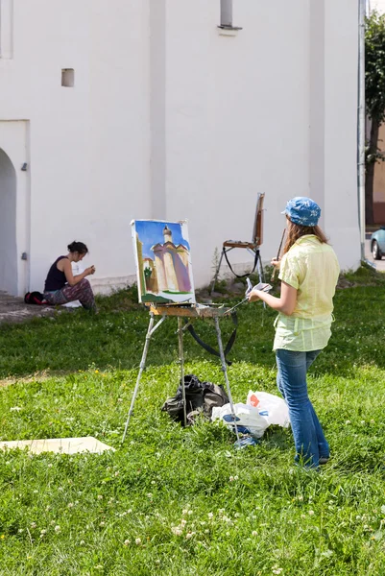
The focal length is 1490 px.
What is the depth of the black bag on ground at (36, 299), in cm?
2106.0
